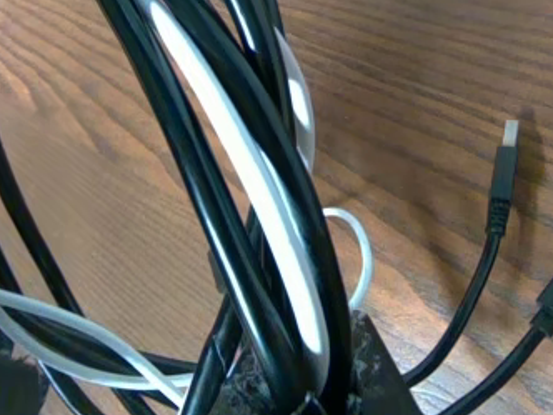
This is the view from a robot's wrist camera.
1. How far off is the surface at (302, 172) from whoever took this picture?
0.082 m
2. Please give distance of the surface at (542, 317) from the surface at (125, 305).
0.198 m
3. How far is the surface at (125, 305) from me, looking through this camera?
0.284 m
4. Depth estimate for the surface at (37, 392), please.
0.115 m
5. how far between the surface at (480, 169) and the surface at (302, 172)
0.138 m
6. Depth of the surface at (104, 249) minus depth of the surface at (340, 174)?
0.071 m
7. So is the surface at (480, 169) further from the camera than 0.4 m, would you say?
no
